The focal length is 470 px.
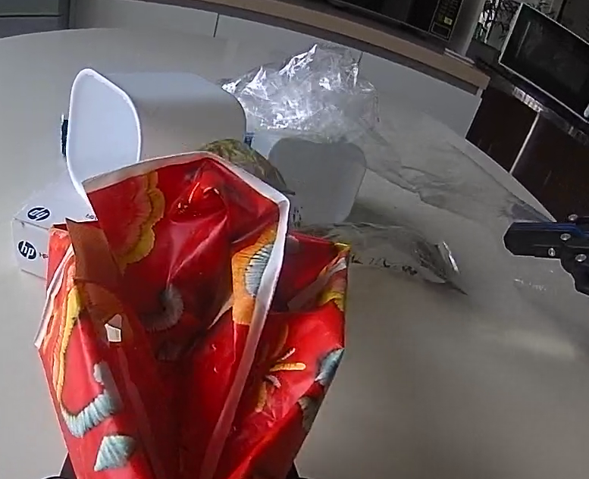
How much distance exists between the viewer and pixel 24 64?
411mm

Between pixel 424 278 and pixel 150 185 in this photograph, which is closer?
pixel 150 185

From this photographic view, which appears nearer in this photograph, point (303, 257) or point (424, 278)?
point (303, 257)

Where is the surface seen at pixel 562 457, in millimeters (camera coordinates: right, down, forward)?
(157, 110, 208)

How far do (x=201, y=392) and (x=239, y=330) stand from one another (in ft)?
0.04

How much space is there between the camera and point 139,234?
0.298ft

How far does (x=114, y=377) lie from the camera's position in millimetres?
67

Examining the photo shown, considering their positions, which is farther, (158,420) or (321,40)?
(321,40)

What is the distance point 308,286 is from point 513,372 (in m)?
0.21

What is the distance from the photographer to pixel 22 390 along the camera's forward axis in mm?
145

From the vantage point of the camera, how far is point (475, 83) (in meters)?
1.24

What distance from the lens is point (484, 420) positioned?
0.692 feet

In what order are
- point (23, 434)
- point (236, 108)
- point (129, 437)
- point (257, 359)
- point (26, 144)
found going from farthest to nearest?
point (26, 144) → point (236, 108) → point (23, 434) → point (257, 359) → point (129, 437)

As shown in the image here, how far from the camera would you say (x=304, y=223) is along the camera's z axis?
290mm

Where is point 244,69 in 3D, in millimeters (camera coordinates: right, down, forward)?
(-52, -208, 543)

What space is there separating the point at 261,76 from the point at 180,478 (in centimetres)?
20.7

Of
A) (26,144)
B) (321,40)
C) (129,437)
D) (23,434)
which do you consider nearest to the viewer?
(129,437)

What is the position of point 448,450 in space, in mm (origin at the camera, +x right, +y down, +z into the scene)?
(75, 91, 189)

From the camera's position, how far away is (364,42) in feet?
3.88

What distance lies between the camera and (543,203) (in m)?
2.09

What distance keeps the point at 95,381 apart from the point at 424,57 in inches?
52.10

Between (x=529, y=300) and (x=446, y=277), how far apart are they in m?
0.08

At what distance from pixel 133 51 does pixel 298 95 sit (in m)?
0.38
